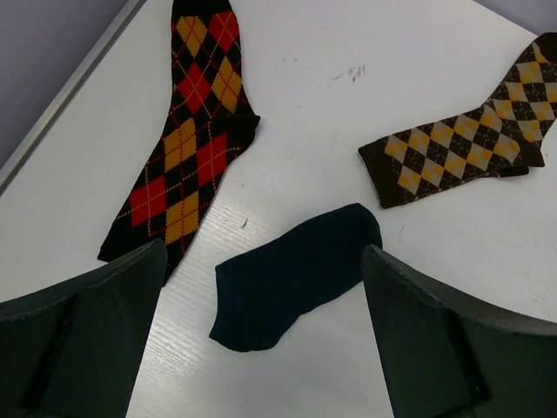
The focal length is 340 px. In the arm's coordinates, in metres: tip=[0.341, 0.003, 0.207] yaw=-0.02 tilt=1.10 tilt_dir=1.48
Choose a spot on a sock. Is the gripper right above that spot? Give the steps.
Sock: pixel (273, 283)
Going straight down, the gripper lands at: (245, 270)
Gap right in the image ≈ 0.027 m
Gap up in the image ≈ -0.011 m
Image right, in the arm's axes = (cos(yaw), sin(yaw)) = (cos(-0.02), sin(-0.02)) = (1.000, -0.020)
Image up, in the arm's axes = (-sin(yaw), cos(yaw)) = (0.020, 1.000)
Move = gap right * image right + gap up * image up = 0.027 * (1.000, -0.020) + (-0.011) * (0.020, 1.000) = (0.027, -0.012) m
Goal = tip + move = (0.341, 0.003) + (0.027, -0.012) = (0.368, -0.009) m
Distance to move = sqrt(0.027^2 + (-0.012)^2) = 0.030 m
Lined up (within 0.02 m)? 0.030 >= 0.02, so no
